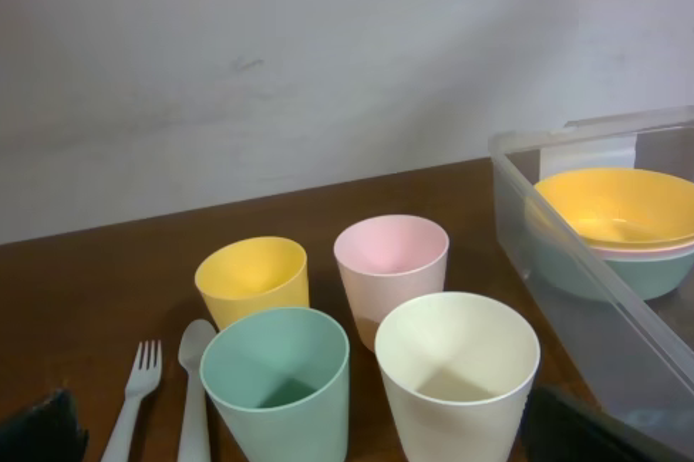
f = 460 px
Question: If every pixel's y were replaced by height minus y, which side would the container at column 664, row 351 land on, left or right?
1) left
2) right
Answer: 2)

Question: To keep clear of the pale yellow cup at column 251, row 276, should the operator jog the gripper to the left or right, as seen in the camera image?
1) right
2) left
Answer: 1)

